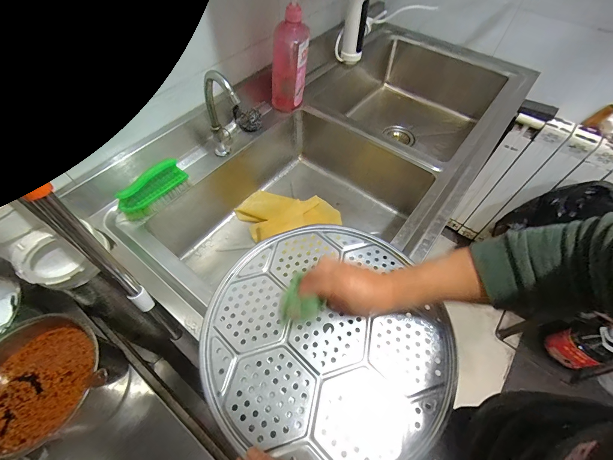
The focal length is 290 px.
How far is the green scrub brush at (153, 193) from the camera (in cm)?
57.3
